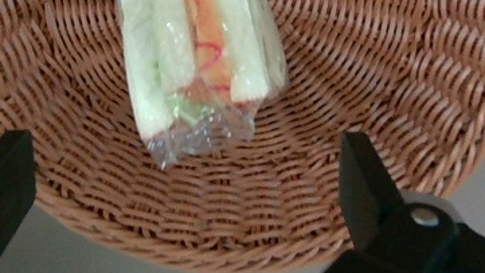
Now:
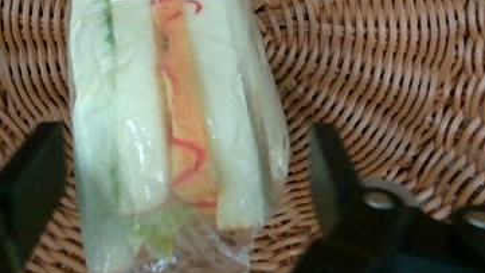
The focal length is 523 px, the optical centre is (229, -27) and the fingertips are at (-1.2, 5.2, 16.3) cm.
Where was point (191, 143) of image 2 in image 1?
[211, 43]
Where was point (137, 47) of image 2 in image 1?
out of view
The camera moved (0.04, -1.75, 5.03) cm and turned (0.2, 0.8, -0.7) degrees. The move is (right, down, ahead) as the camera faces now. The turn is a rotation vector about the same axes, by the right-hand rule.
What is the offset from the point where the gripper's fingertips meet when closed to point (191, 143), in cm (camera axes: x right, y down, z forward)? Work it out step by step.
Match in image 1: (211, 43)
Lens distortion: small
Without the rotation = (211, 43) rotated by (-0.2, -0.8, 0.7) degrees = (203, 45)
Parallax in y = 45 − 143 = -98 px
Pixels from centre = 45 − (-27) = 72 px
Depth = (focal length × move down − pixels from centre × move ahead) / parallax = (523 × (-1.75) − 72 × 5.03) / (-98) = (-915.25 − 362.16) / (-98) = -1277.41 / (-98) = 13.0 cm
Right of the camera = (x − centre x) × depth / focal length = (191 − 229) × 13.0 / 523 = -0.9 cm
Down from the camera = (y − centre y) × depth / focal length = (143 − (-27)) × 13.0 / 523 = 4.2 cm
From the fingertips = (right, down, depth) − fingertips = (-0.9, 4.2, 13.0) − (-1.2, 5.2, 16.3) = (0.3, -1.0, -3.3) cm
Between the fingers? maybe
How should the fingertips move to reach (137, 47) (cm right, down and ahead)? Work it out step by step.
Match in image 1: out of view, so can't triangulate
Depth by eye ≈ 14.5 cm
Right of the camera = (x − centre x) × depth / focal length = (137 − 229) × 14.5 / 523 = -2.6 cm
Down from the camera = (y − centre y) × depth / focal length = (47 − (-27)) × 14.5 / 523 = 2.1 cm
From the fingertips = (right, down, depth) − fingertips = (-2.6, 2.1, 14.5) − (-1.2, 5.2, 16.3) = (-1.4, -3.1, -1.8) cm
Between the fingers? no
